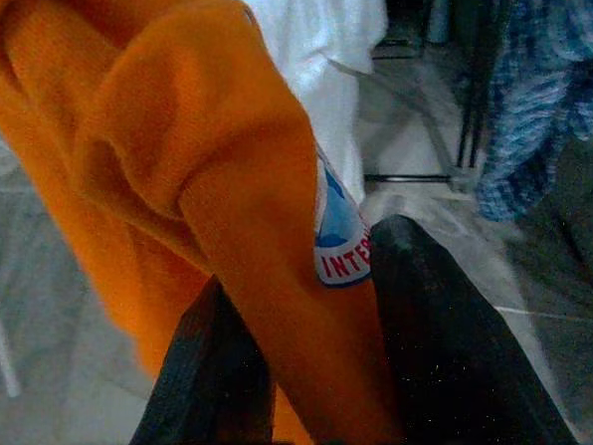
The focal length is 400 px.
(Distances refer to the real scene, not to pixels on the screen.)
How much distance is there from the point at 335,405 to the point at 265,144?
0.145 feet

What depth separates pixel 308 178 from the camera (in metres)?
0.075

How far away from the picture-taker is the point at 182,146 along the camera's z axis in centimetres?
6.5

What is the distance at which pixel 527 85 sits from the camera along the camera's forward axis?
393 mm

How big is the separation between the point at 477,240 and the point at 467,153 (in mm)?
244

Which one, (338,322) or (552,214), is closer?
(338,322)

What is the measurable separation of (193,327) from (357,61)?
55.5cm

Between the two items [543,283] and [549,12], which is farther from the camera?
[543,283]

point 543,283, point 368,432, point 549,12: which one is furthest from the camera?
point 543,283

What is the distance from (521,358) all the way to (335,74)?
0.535 meters

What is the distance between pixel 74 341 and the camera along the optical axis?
2.667 ft

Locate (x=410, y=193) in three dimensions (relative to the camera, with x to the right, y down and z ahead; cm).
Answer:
(28.1, -7.2, 100.1)

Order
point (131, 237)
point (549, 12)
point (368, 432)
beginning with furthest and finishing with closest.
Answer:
point (549, 12) > point (131, 237) > point (368, 432)

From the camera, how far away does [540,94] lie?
0.397m

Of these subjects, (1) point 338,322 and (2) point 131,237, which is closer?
(1) point 338,322

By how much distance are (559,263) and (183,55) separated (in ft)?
3.266

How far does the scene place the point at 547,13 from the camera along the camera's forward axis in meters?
0.347

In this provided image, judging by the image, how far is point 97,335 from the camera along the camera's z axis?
32.21 inches

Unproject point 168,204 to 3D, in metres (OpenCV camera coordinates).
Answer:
(-0.021, -0.003, 0.067)

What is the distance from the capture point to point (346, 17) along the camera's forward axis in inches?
19.82

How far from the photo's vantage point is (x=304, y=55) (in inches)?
19.79

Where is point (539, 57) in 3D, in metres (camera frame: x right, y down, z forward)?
(0.224, -0.152, 0.371)

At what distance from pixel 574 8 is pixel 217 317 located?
0.424 m
